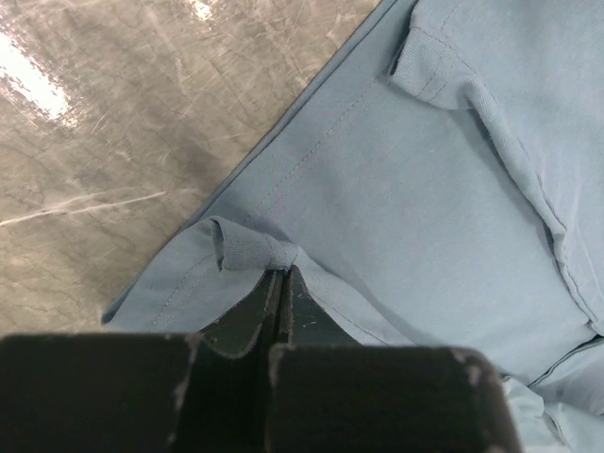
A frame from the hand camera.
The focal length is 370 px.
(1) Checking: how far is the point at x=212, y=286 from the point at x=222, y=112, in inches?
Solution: Estimated: 3.1in.
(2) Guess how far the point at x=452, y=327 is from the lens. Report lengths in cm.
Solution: That's 27.3cm.
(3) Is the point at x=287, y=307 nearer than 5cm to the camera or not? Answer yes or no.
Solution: no
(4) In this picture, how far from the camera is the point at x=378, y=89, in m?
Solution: 0.162m or so.
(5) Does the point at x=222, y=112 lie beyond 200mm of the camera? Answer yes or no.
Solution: no
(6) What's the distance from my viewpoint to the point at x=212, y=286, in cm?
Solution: Approximately 17.4cm.
